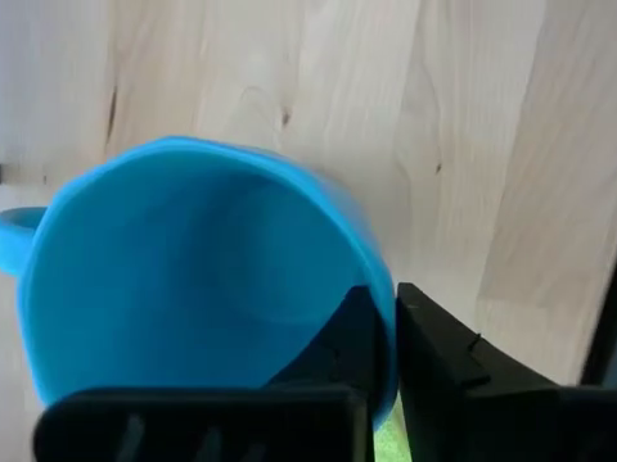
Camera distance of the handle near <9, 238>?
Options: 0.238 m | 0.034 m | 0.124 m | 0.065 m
0.124 m

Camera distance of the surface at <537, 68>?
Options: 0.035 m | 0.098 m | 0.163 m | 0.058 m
0.163 m

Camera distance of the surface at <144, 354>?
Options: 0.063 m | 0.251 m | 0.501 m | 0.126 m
0.126 m

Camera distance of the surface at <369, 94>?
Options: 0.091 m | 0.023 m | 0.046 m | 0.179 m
0.179 m

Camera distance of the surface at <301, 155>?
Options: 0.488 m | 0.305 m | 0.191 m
0.191 m

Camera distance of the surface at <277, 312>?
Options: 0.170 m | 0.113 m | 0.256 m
0.170 m

